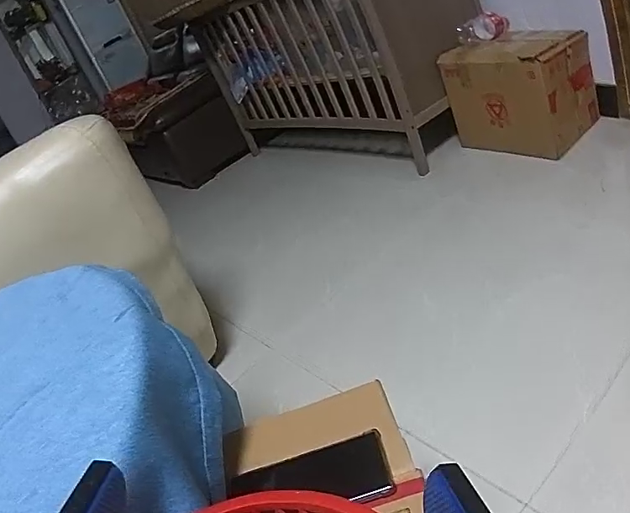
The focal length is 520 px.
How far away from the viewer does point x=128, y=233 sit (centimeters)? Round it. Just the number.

101

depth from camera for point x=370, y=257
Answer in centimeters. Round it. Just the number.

158

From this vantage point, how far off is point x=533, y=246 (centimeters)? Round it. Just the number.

134

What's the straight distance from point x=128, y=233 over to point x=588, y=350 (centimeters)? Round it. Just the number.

100

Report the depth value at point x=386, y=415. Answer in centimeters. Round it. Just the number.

51

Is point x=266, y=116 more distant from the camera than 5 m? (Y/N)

N

